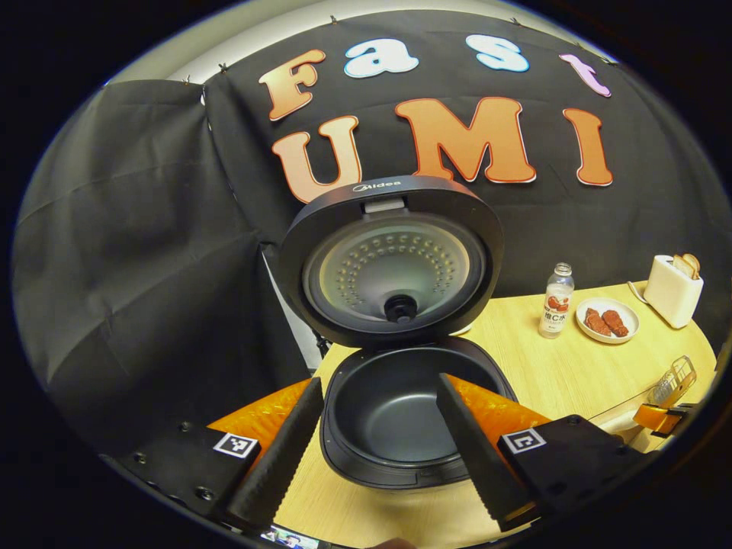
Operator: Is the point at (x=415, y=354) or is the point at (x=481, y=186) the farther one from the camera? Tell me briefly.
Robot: Farther: the point at (x=481, y=186)
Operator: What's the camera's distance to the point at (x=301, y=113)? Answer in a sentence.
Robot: The camera is 61.4 cm from the point at (x=301, y=113).
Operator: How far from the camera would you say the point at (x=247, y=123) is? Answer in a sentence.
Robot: I'd say 68.4 cm.
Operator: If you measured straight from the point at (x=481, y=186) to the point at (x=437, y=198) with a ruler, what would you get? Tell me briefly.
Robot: Approximately 50.7 cm.
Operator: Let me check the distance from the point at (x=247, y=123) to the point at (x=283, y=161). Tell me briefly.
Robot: roughly 28.6 cm
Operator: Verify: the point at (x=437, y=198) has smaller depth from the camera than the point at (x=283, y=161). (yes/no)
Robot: yes
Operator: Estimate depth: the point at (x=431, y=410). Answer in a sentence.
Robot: It's 32.3 cm away.
